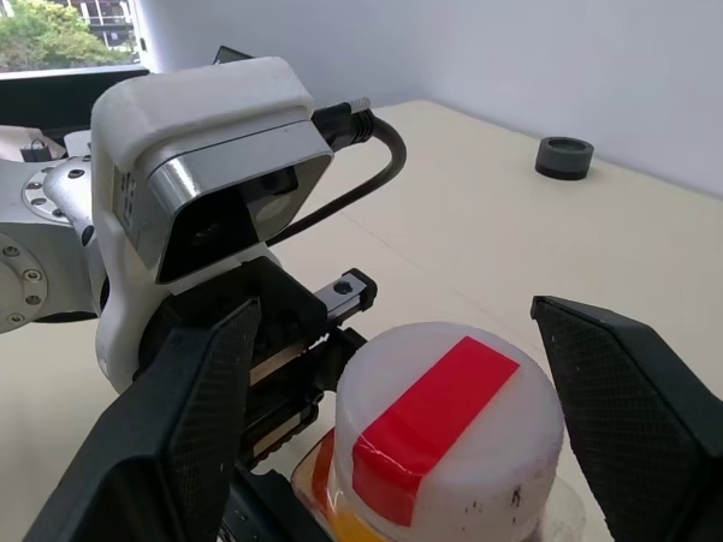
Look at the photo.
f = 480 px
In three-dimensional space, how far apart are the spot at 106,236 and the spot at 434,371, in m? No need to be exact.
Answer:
0.09m
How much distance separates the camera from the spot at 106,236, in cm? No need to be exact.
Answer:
11cm
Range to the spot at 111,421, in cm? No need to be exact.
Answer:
6cm
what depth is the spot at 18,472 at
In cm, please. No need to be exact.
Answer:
25cm
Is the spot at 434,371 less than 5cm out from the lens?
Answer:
No
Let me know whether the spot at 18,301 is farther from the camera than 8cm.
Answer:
Yes
